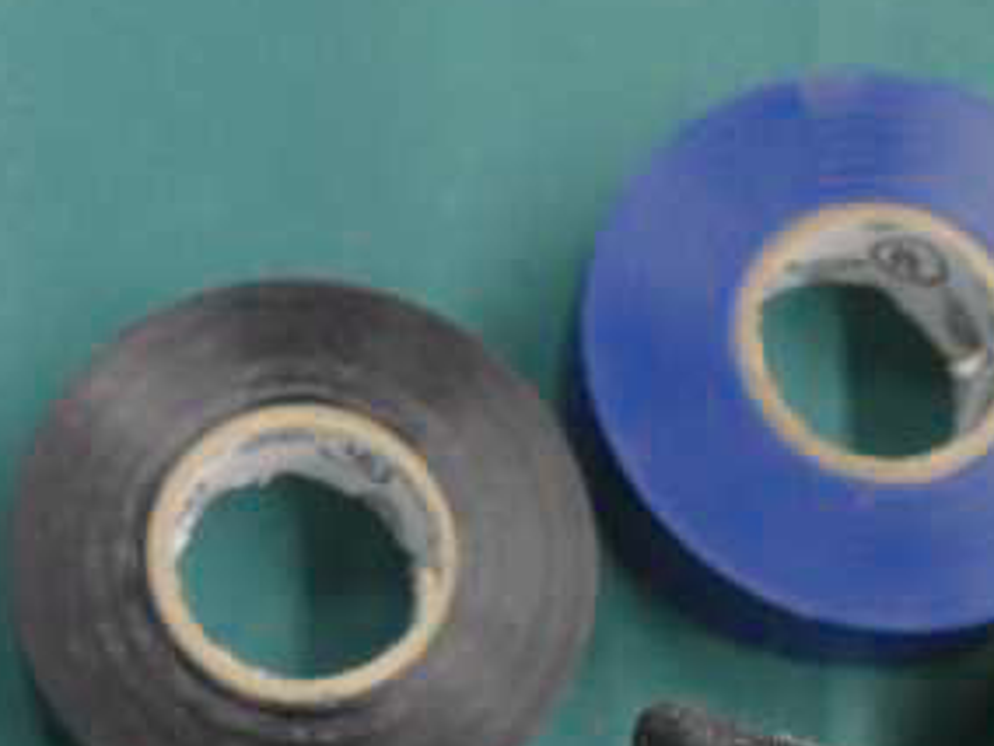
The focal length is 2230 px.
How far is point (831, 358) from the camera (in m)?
0.296
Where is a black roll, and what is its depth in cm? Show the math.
Position in the image: (246, 383)
Opposite edges: (80, 380), (518, 745)
Size in the image = √((518 - 80)² + (745 - 380)²) = 570 px
Actual size ≈ 6.8 cm
Depth = focal length × actual size / size in the image = 2230 × 6.8 / 570 = 26.6 cm
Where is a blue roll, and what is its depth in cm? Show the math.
Position in the image: (901, 187)
Opposite edges: (774, 87), (983, 625)
Size in the image = √((983 - 774)² + (625 - 87)²) = 577 px
Actual size ≈ 7.4 cm
Depth = focal length × actual size / size in the image = 2230 × 7.4 / 577 = 28.6 cm
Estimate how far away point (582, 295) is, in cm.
27.8
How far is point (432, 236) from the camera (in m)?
0.296
